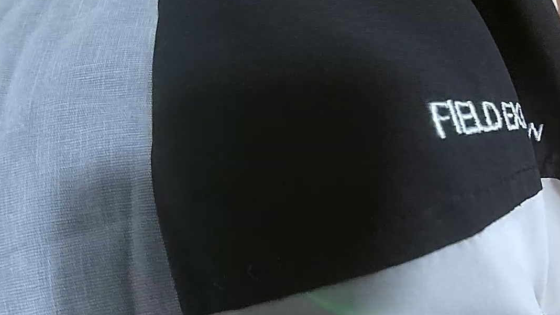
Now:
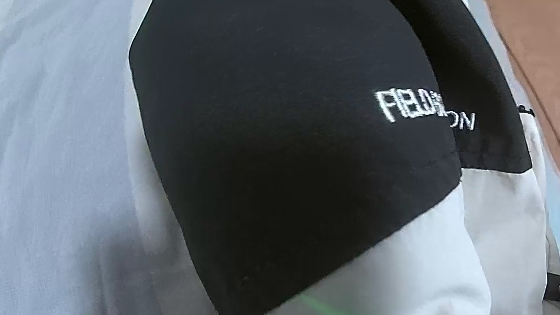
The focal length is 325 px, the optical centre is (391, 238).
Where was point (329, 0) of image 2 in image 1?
moved
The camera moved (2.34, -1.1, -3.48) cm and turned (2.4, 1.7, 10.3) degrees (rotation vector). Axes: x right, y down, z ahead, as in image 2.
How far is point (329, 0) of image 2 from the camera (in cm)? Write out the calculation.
Same point in image 1: it moved, so can't triangulate
Estimated depth ≈ 6.6 cm
